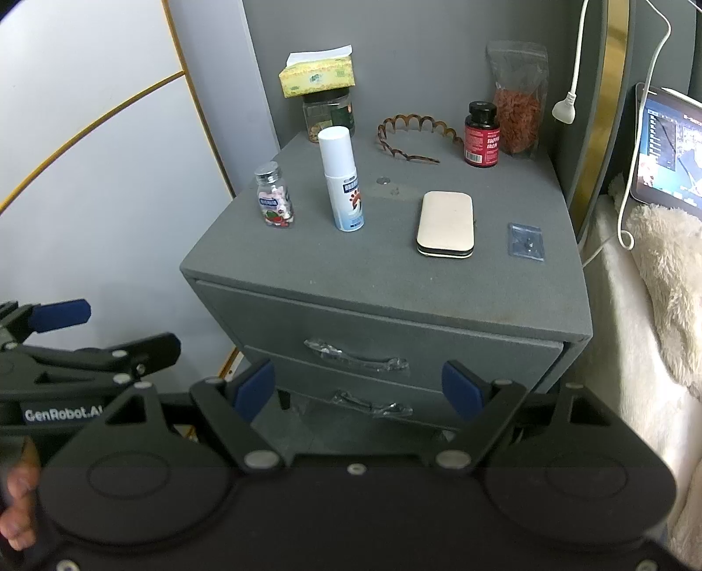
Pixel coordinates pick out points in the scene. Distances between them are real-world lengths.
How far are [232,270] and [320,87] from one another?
13.03 inches

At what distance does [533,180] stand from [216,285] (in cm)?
44.8

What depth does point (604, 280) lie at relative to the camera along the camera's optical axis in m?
0.317

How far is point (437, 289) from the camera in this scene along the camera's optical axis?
302 millimetres

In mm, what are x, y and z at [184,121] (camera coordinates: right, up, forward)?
(-299, 290, 445)

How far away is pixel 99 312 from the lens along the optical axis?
1.207 ft

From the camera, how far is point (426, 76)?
47.2cm

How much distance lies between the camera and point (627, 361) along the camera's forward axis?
0.803ft

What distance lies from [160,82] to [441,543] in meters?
0.596

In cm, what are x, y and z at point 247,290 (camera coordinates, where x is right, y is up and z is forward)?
(-12.8, 0.0, 35.8)

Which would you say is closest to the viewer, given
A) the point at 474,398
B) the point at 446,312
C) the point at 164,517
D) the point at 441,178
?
the point at 164,517

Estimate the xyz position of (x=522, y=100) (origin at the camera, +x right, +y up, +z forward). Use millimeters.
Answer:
(239, 279, 376)

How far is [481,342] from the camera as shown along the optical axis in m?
0.297

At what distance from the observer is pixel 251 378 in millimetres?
96

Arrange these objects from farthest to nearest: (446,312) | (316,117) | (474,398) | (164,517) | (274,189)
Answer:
(316,117)
(274,189)
(446,312)
(474,398)
(164,517)

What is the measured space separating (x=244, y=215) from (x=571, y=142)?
462 millimetres

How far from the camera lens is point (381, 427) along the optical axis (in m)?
0.678

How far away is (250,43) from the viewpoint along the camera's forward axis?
0.489m

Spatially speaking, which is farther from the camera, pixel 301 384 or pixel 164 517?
pixel 301 384

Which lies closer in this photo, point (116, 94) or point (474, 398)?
point (474, 398)

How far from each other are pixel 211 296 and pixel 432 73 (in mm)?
502

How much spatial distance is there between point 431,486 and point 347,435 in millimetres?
691

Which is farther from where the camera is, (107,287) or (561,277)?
(107,287)
